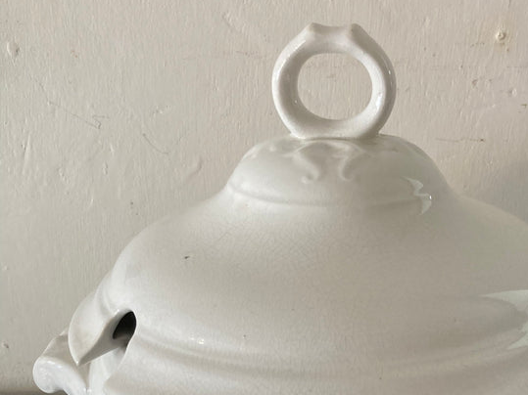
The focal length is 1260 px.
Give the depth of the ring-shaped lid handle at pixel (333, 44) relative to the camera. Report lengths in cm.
62.8cm
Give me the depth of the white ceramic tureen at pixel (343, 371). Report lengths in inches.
22.4in
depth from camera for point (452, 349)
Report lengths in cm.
58.1cm
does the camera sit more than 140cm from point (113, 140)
no
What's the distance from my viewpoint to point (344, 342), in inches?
22.5in
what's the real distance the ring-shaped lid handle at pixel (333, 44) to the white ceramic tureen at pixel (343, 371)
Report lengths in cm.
17.3cm
